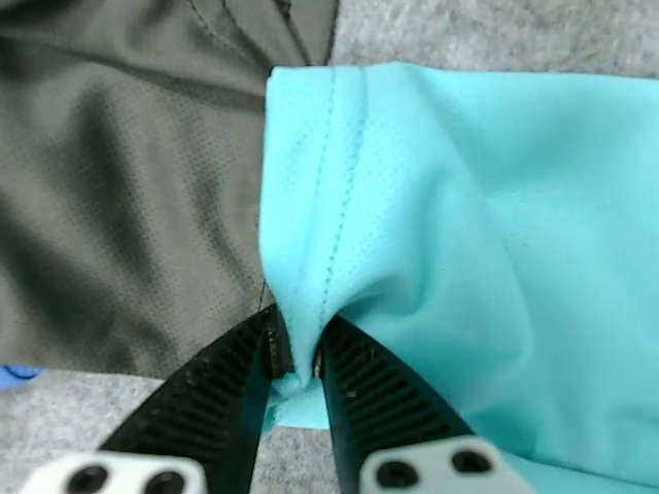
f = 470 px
The distance from the camera to the spot at pixel (284, 478) is 14 cm.
The spot at pixel (421, 446) sits 8 cm from the camera.
The camera sees the spot at pixel (286, 287) at a depth of 11 cm.
The spot at pixel (257, 95) lies at roughly 11 cm from the camera.
The camera sees the spot at pixel (455, 148) at a depth of 11 cm.
